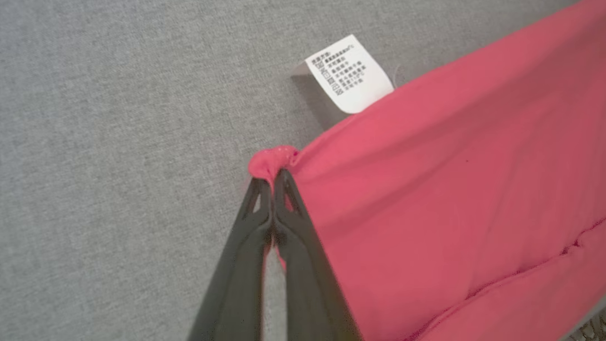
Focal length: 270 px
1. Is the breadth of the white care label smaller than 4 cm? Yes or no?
Yes.
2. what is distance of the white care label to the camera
Somewhere near 12.4 cm.
